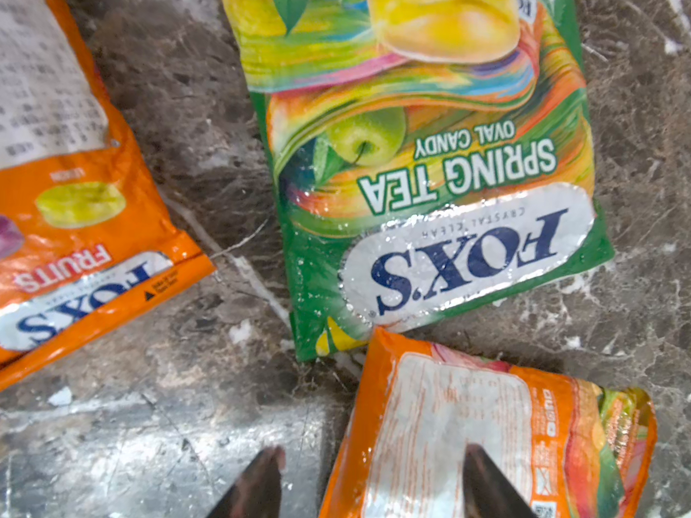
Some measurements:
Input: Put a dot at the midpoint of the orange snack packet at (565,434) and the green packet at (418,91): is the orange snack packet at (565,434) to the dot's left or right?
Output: Right
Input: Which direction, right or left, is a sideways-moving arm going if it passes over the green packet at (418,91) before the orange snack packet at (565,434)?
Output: Right
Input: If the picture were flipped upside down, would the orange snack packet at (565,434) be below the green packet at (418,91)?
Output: No
